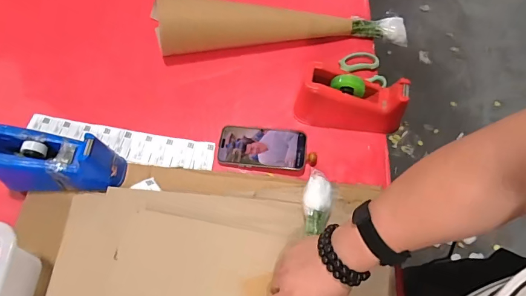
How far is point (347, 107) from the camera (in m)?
0.634
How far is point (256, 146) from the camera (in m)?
0.668
